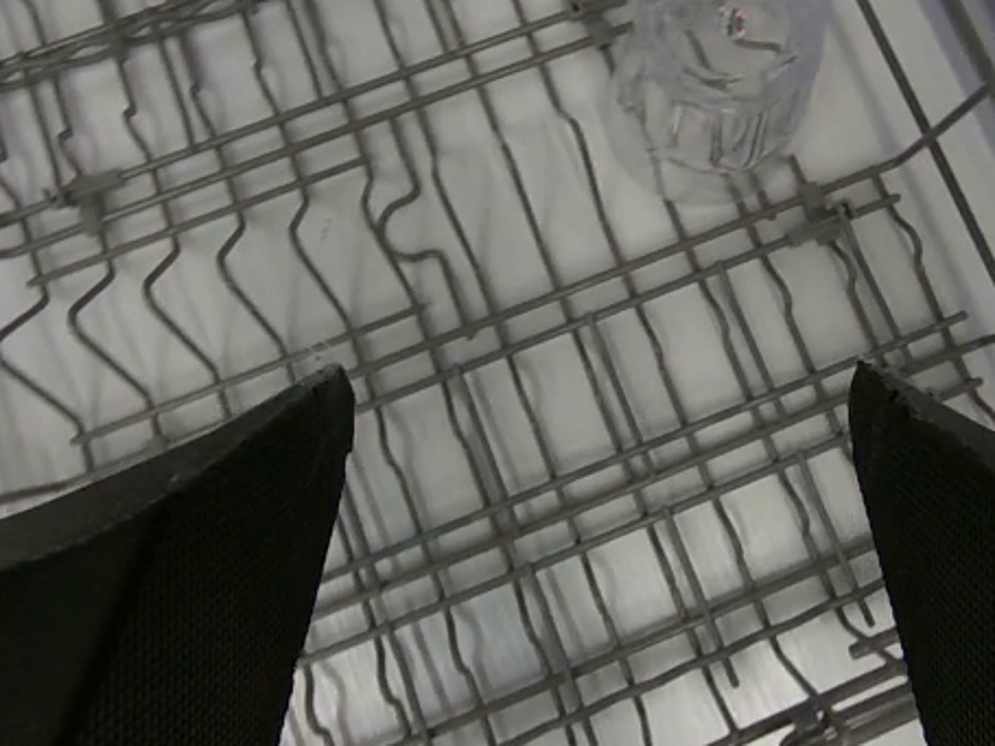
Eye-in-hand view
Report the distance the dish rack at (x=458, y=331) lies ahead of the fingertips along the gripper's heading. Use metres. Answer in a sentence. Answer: Moving straight along its axis, the tool tip reaches the level of the dish rack at (x=458, y=331) after 0.130 m.
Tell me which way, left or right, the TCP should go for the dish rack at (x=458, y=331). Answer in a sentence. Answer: Relative to my fingers, the dish rack at (x=458, y=331) is on my left.
